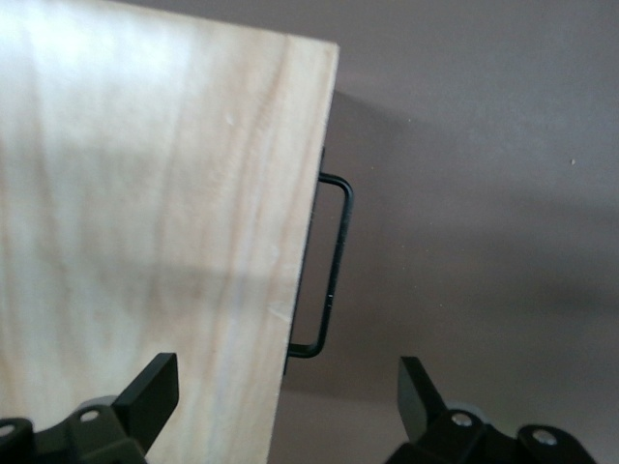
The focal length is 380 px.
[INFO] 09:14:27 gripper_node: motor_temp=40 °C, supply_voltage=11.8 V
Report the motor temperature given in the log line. The motor temperature is 40 °C.
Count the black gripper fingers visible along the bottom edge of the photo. Two gripper fingers.
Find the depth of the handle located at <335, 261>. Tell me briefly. Close to 33.2 centimetres.
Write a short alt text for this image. Gripper above pale wood with black handle
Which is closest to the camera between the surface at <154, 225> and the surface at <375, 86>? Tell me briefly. The surface at <154, 225>, by the look of it.
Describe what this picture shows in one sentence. A pale wooden box or drawer with a black handle on its side sits on a grey-brown surface, with two black gripper fingers visible at the bottom edge.
